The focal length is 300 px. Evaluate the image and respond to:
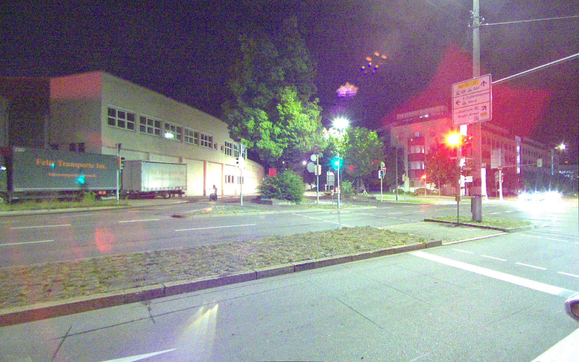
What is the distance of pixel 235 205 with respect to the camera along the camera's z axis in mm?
19868

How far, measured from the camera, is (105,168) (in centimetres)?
2490

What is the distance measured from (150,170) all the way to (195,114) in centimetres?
1443

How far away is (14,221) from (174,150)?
89.0ft

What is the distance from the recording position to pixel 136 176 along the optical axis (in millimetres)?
28223

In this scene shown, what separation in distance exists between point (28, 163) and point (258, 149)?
16.1 meters

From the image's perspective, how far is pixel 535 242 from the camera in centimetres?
793

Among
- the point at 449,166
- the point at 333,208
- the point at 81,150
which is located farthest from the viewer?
the point at 449,166

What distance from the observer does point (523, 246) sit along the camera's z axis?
7.39 m

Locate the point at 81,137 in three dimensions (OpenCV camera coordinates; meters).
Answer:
(-19.93, -4.18, 28.20)

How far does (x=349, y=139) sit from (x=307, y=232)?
105ft

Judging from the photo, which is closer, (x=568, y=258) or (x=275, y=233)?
(x=568, y=258)

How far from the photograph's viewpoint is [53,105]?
1151 inches

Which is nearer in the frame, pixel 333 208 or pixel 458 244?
pixel 458 244

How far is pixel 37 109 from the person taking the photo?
97.3 ft

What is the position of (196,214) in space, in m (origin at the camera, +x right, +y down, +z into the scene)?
(-4.30, 1.33, 13.42)

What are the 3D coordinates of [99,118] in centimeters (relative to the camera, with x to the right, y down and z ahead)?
(-1787, -577, 2755)

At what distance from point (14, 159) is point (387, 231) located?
2362cm

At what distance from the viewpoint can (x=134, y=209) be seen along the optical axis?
16031 mm

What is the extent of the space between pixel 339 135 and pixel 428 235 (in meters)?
33.4

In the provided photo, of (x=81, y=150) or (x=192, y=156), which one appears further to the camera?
(x=192, y=156)

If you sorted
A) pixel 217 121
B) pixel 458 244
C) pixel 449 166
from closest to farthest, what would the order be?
pixel 458 244
pixel 217 121
pixel 449 166

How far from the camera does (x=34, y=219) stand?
11.2 m
